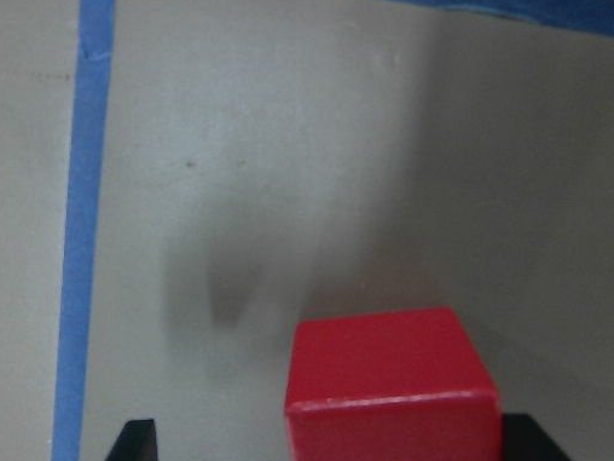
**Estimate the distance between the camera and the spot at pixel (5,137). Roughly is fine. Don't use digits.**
One hundred sixty-seven millimetres

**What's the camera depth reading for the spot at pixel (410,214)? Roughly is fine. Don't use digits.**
One hundred seventy millimetres

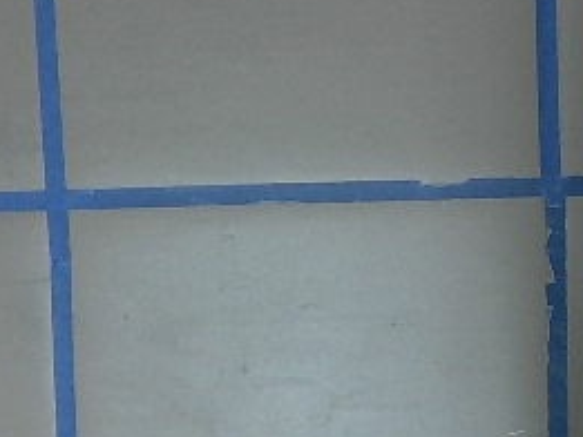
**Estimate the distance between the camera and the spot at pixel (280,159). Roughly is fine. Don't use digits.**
Five hundred four millimetres

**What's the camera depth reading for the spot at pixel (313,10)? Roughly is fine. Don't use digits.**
Four hundred ninety-seven millimetres

